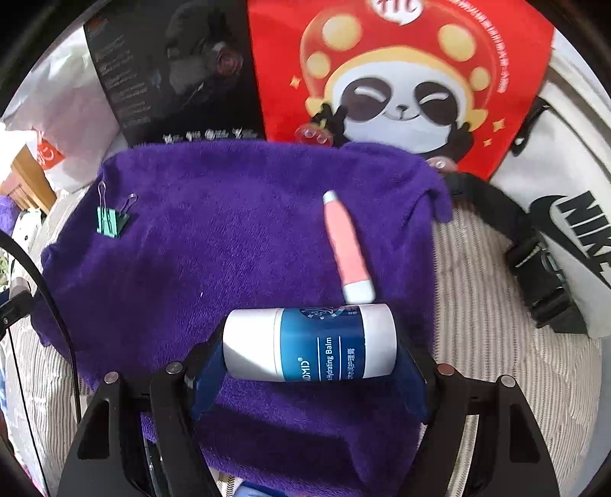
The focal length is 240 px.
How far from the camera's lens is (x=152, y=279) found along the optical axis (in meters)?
0.15

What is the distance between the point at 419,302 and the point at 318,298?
6.0cm

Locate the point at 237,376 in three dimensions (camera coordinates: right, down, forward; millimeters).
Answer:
(-33, 53, 93)

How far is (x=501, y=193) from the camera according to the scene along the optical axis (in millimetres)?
160

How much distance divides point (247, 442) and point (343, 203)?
171 mm

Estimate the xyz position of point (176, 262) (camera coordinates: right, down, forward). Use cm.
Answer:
(-10.0, 0.2, 15.5)

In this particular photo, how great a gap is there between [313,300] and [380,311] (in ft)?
0.17

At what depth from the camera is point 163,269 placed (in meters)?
0.15

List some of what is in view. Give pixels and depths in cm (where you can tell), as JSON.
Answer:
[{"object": "red panda bag", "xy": [401, 77], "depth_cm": 11.9}, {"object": "green binder clip", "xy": [111, 220], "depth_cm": 16.1}, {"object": "purple towel", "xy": [229, 249], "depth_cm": 15.9}, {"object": "white Nike bag", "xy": [565, 214]}, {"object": "pink tube", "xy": [348, 249], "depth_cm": 14.5}]

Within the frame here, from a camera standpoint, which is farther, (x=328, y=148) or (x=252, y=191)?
(x=252, y=191)

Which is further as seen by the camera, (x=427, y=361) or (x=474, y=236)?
(x=474, y=236)

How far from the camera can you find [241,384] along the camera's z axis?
117 mm

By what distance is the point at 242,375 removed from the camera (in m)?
0.09

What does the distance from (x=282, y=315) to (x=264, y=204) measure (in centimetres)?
10.6

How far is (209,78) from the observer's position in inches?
5.98

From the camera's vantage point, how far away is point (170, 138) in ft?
0.70

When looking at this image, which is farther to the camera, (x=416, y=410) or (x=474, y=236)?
(x=474, y=236)

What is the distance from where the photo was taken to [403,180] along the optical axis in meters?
0.15
